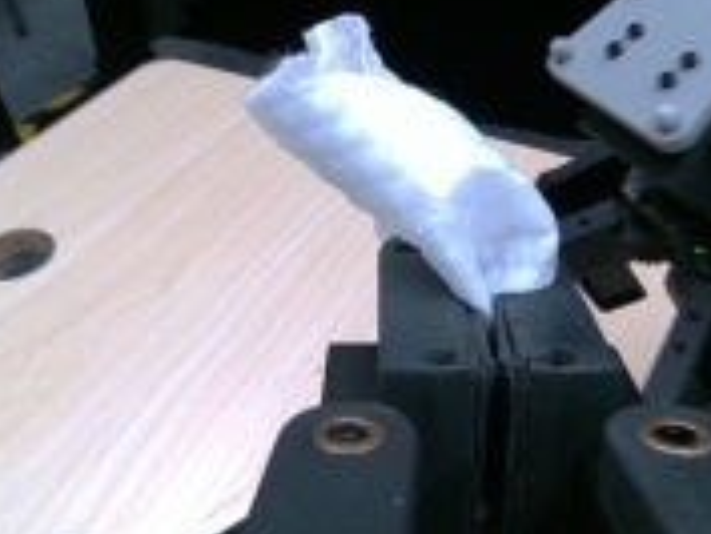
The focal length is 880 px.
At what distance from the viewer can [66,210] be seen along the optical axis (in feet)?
1.892

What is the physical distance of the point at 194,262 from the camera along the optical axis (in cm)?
53.1

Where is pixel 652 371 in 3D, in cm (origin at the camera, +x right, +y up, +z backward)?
(8.0, -2.8, -23.2)

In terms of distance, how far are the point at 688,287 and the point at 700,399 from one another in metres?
0.034

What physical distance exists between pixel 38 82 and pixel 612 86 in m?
2.111

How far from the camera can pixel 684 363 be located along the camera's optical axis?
0.226m

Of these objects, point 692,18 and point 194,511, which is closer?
point 692,18

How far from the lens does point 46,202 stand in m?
0.585

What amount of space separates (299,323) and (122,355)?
0.316ft

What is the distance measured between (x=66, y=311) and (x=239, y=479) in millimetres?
162

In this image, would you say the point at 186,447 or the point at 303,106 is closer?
the point at 303,106

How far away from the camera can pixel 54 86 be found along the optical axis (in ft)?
6.919

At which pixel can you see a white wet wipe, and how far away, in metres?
(403,178), 0.103 metres

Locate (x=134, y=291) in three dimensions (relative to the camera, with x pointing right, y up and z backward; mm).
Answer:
(-128, -14, -514)

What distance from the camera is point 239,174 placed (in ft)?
1.970

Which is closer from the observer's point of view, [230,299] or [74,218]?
[230,299]

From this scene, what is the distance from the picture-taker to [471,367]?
3.23 inches

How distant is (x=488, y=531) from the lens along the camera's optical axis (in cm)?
8.6
